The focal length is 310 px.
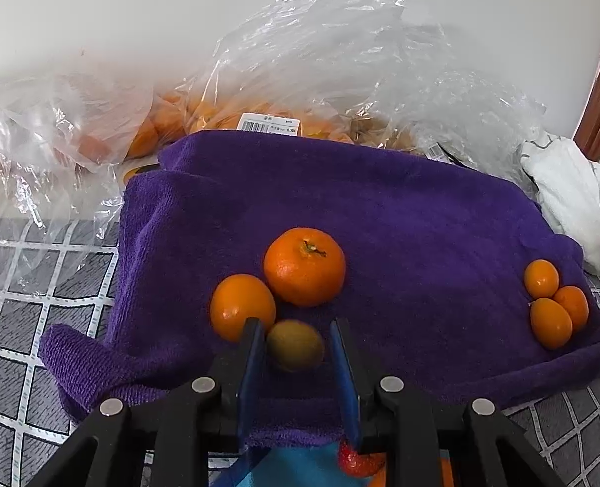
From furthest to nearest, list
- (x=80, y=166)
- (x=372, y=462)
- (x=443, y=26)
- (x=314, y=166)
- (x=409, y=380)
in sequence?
(x=443, y=26)
(x=314, y=166)
(x=80, y=166)
(x=409, y=380)
(x=372, y=462)

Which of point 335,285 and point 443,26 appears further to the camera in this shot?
point 443,26

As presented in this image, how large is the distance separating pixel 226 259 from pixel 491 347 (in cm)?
17.7

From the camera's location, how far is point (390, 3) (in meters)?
0.200

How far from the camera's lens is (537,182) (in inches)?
12.43

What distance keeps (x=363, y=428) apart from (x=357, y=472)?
2.43 inches

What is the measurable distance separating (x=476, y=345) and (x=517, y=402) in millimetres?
48

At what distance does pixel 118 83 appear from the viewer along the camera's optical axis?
0.239 m

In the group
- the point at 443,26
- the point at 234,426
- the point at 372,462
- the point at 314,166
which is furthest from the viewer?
the point at 443,26

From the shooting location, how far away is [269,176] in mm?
236

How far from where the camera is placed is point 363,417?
69mm

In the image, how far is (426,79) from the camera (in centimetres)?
30.6

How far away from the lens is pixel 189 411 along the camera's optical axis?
0.211 feet

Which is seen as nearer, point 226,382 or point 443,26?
point 226,382

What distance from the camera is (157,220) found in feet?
0.491

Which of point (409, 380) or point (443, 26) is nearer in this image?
point (409, 380)

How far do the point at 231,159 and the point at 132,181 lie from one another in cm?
8.2

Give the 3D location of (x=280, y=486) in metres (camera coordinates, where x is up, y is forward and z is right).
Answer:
(-0.103, 0.100, -0.008)

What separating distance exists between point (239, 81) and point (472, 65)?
32.6cm

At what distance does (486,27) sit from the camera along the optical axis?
11.60 inches

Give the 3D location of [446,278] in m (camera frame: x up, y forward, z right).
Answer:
(-0.025, 0.200, 0.104)

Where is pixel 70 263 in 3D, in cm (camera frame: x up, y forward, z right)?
(-1.2, 15.4, -14.6)

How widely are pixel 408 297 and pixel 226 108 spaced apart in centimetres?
23.5
